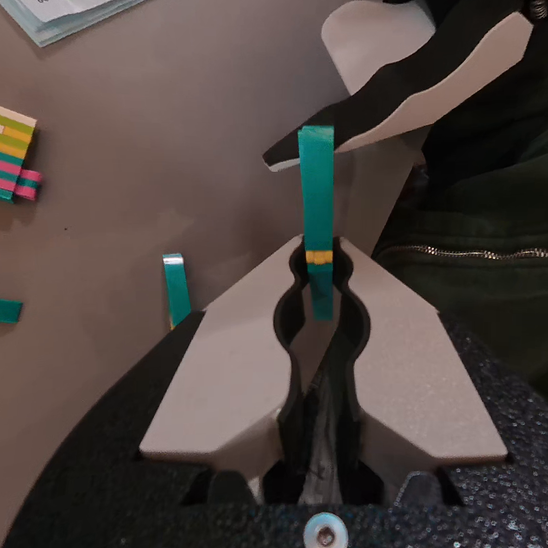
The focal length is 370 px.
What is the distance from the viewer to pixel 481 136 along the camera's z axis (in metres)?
0.255

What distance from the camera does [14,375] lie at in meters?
0.154

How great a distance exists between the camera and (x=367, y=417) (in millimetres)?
68

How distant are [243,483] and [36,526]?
0.030 metres

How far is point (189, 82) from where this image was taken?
188 mm

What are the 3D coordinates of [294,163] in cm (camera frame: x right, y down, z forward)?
(0.8, -3.7, 12.4)

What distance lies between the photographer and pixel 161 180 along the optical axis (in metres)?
0.180

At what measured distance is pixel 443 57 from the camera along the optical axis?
0.117 m

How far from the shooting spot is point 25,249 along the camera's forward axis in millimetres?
158

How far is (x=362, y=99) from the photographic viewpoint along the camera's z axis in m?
0.121

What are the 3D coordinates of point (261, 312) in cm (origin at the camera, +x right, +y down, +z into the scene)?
(-0.2, 1.0, 9.6)

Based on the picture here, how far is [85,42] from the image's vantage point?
172 mm

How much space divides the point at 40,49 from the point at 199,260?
10.4 centimetres

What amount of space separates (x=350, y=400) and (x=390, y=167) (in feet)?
0.656

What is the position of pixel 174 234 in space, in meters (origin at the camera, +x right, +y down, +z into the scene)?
(-0.044, -0.018, 0.180)
